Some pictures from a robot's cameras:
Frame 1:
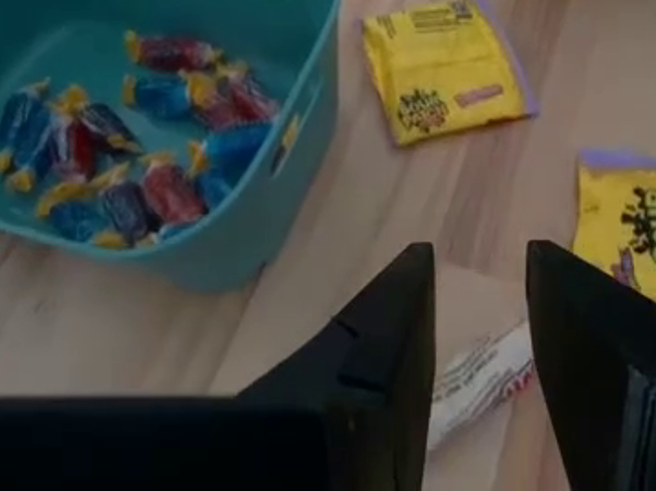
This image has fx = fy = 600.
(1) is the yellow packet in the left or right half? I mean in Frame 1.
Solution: Right
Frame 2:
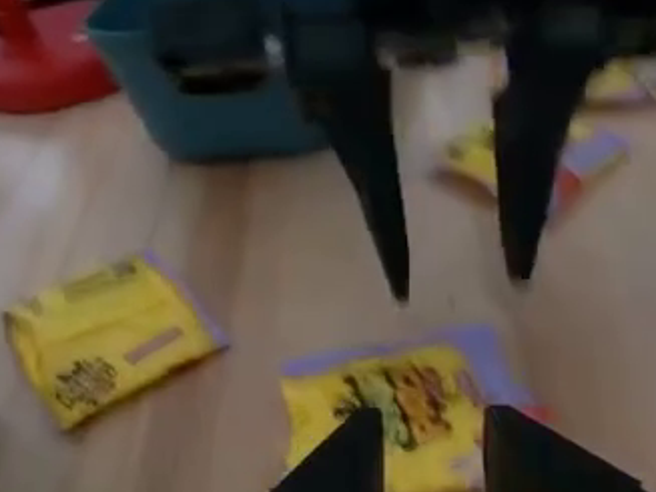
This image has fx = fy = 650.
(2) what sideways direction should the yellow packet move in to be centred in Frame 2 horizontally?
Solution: Right
